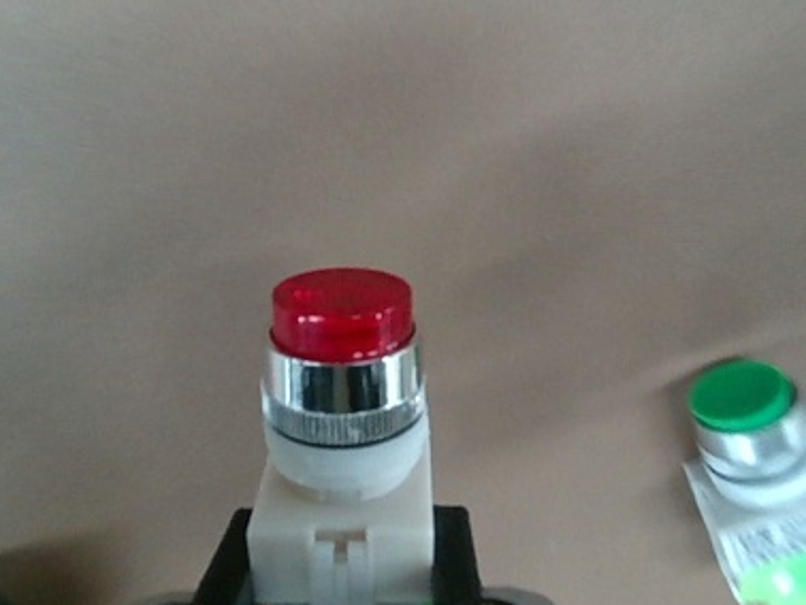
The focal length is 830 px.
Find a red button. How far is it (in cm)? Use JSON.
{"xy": [346, 314], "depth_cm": 13.5}
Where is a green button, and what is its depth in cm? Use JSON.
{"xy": [740, 395], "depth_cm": 20.4}
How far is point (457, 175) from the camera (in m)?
0.20
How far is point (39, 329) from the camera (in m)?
0.21
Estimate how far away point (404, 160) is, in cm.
19.7
